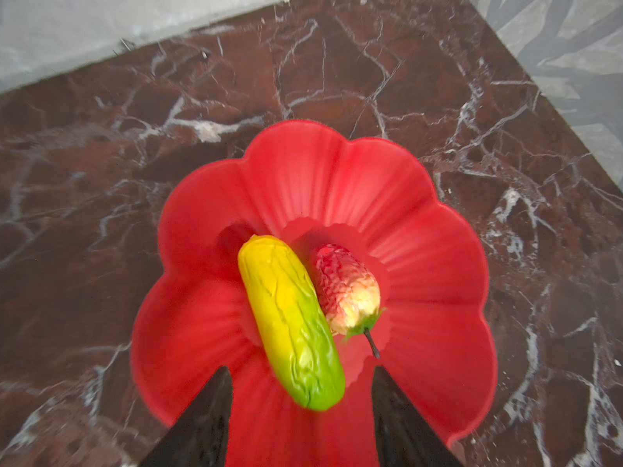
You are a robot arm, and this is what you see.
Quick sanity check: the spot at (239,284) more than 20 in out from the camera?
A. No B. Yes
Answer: A
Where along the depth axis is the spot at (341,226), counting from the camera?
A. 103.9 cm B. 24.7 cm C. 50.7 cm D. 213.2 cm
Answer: B
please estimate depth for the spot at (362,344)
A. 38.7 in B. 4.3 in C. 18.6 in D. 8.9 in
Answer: D
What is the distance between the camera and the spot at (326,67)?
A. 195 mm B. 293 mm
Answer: B
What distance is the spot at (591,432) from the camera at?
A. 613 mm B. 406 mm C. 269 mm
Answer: C
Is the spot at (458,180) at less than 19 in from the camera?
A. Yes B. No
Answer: A
